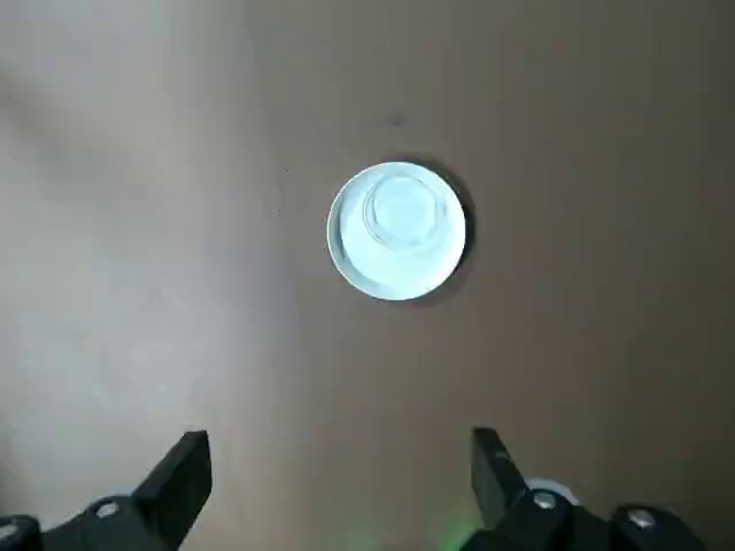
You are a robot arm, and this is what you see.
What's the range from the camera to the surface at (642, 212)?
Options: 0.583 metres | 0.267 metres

0.583 metres

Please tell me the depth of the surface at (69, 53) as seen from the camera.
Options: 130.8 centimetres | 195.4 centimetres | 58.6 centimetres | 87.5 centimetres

58.6 centimetres

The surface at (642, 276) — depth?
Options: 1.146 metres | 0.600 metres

0.600 metres

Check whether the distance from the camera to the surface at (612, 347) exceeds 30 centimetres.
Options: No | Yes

Yes

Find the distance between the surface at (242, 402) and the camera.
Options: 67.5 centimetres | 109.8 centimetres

67.5 centimetres

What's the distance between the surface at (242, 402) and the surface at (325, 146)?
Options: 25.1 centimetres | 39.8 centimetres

39.8 centimetres

